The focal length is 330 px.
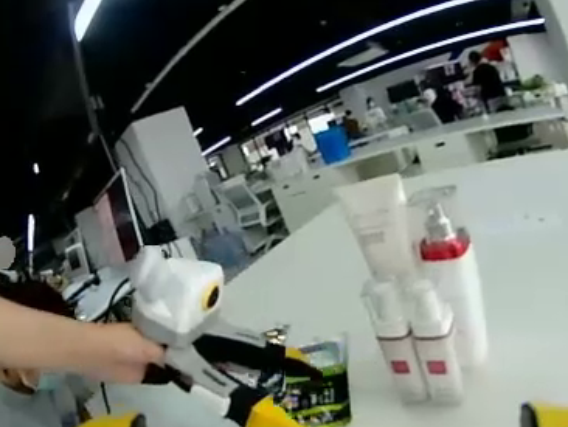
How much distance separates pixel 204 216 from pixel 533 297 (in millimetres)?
4279

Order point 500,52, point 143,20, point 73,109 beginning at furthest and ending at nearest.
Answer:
point 500,52 → point 143,20 → point 73,109

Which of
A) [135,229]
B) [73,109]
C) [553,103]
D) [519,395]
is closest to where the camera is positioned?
[519,395]

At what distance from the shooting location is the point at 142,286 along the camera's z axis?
0.805ft

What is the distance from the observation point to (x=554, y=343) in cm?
19.8

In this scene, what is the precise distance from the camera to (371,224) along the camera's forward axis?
254 millimetres

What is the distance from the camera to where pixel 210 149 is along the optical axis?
5795mm

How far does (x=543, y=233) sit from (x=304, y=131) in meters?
5.296

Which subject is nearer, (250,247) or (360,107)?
(250,247)

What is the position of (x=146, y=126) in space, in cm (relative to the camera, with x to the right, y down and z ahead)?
(-210.4, -137.4, 454.2)

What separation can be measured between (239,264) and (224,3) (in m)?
2.928

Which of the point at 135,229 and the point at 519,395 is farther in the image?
the point at 135,229

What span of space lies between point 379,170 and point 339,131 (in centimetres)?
83.0

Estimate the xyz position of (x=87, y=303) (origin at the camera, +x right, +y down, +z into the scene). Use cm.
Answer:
(-53.6, 21.1, 73.3)

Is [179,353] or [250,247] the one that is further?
[250,247]

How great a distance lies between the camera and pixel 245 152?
220.50 inches

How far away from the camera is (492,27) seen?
13.829ft

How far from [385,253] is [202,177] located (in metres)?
4.178

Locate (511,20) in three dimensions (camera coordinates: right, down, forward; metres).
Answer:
(3.745, -3.712, 3.988)

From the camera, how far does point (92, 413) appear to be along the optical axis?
0.432 meters

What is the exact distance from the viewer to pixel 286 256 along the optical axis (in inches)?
31.71

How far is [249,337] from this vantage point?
29.8 cm

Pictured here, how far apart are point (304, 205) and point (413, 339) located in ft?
9.639
